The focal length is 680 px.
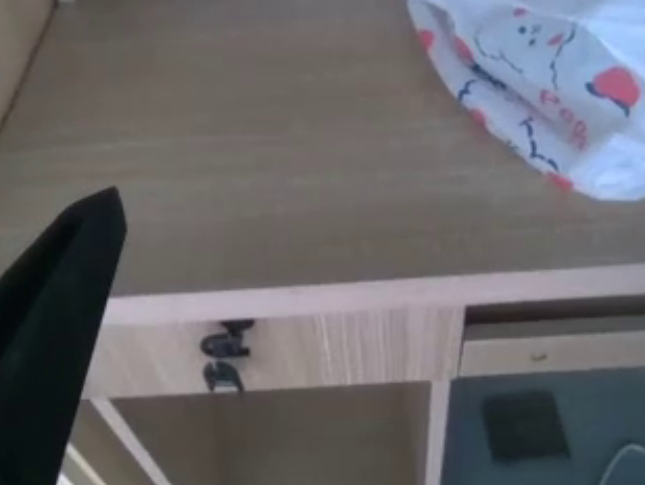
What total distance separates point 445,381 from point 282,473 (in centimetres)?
44.7

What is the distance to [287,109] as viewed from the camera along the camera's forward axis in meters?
0.485

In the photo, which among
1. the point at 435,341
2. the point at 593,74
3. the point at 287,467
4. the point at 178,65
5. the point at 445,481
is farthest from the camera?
the point at 445,481

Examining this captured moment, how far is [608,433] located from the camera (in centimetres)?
104.5

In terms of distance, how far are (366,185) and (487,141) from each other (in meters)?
0.088

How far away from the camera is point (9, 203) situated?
447mm

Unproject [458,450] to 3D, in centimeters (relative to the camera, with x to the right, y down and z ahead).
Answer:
(20.9, 31.8, 104.6)

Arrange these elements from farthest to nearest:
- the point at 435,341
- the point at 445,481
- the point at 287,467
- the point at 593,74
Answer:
the point at 445,481 > the point at 287,467 > the point at 435,341 > the point at 593,74

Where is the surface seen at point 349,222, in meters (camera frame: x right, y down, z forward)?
(0.017, -0.012, 0.417)

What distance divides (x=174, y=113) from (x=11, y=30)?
0.150 m

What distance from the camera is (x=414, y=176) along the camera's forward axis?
436mm

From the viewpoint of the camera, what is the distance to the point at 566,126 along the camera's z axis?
39.9 cm

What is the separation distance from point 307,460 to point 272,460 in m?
0.048

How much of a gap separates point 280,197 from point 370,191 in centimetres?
5.7

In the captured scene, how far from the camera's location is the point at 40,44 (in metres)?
0.553

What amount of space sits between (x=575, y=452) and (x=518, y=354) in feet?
2.106

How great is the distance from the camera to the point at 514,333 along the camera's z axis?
0.475m

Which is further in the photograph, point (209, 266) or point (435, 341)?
point (435, 341)

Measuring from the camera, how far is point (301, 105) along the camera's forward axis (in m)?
0.485

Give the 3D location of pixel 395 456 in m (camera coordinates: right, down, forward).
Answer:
(0.098, 0.285, 0.909)

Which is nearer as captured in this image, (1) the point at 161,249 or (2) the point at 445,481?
(1) the point at 161,249

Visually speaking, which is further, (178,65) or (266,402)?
(266,402)

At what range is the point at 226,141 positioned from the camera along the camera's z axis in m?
0.469
